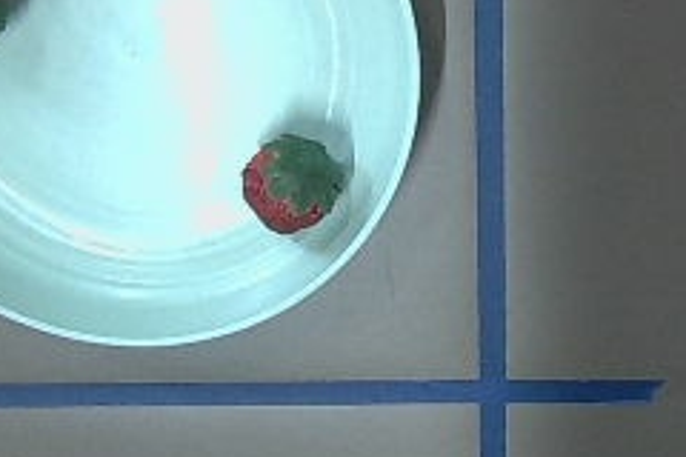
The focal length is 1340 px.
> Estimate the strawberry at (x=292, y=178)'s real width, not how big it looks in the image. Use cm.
Approx. 3.1cm
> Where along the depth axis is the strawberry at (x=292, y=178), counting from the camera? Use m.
Approx. 0.436m
